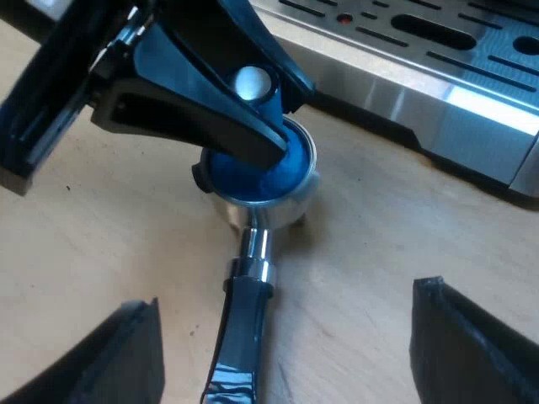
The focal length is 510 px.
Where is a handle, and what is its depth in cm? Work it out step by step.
Location: (232, 379)
Edges: (218, 338), (260, 347)
Span in the image = sqrt((260 - 218)^2 + (347 - 338)^2) = 43 px
True span: about 2.1 cm
Depth = focal length * true span / span in the image = 510 * 2.1 / 43 = 24.9 cm
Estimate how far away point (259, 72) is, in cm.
22.8
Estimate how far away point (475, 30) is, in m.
0.327
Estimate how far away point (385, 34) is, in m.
0.329
